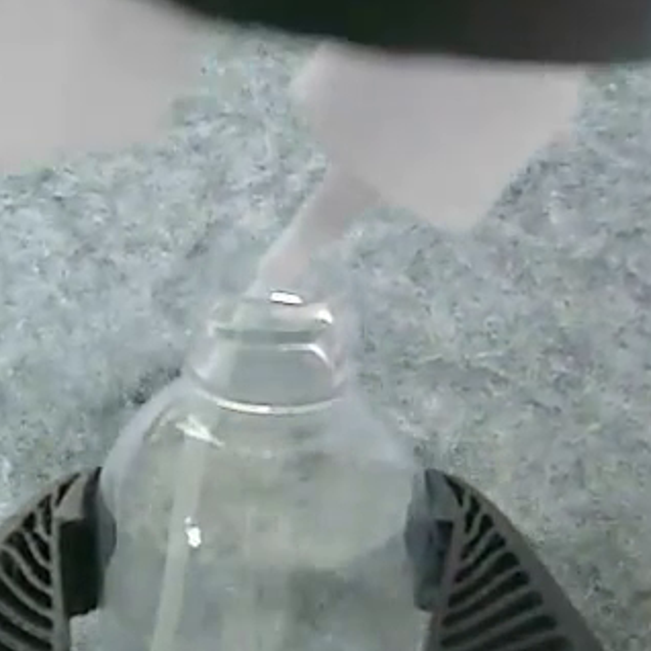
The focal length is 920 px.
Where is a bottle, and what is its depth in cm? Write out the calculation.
Position in the image: (256, 541)
Edges: (109, 558), (410, 558)
Size in pixels = 410 - 109 = 301 px
True size: about 3.9 cm
Distance = focal length * true size / size in pixels = 920 * 3.9 / 301 = 11.9 cm
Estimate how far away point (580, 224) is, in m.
0.270
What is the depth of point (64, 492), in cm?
12.0
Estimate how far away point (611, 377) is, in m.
0.243
